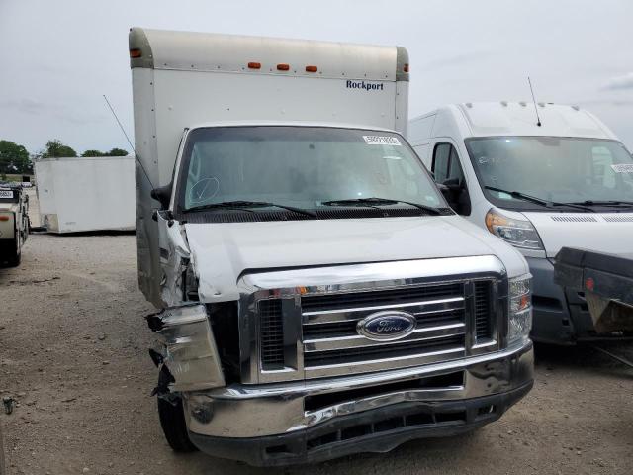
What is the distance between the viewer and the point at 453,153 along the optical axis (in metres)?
6.39

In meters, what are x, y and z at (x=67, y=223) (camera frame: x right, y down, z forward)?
(-7.45, -0.43, 16.25)

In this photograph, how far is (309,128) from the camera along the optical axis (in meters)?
4.36

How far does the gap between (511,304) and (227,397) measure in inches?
65.7

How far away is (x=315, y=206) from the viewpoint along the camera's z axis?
12.3ft

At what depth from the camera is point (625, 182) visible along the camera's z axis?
5930mm

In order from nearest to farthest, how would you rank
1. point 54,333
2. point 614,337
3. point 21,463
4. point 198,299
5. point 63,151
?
point 198,299 → point 21,463 → point 614,337 → point 54,333 → point 63,151

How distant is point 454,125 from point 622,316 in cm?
363

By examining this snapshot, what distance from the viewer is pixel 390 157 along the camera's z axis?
434cm

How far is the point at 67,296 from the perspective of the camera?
8211 mm

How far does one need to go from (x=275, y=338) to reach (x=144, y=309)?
515cm

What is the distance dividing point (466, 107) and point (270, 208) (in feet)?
12.9

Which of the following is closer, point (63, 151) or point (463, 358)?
point (463, 358)

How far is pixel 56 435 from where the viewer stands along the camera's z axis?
386 cm

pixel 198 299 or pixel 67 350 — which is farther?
pixel 67 350

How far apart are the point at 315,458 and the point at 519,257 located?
165 centimetres

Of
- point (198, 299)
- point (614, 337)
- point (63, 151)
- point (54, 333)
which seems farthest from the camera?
point (63, 151)

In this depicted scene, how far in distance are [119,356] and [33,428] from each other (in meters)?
1.53

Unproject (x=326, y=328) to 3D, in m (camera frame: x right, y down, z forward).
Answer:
(0.05, 0.46, 2.77)

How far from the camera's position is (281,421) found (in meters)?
2.64

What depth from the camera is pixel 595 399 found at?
4430 mm

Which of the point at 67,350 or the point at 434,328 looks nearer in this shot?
the point at 434,328

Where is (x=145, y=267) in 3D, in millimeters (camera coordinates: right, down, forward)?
(-1715, 303, 5453)
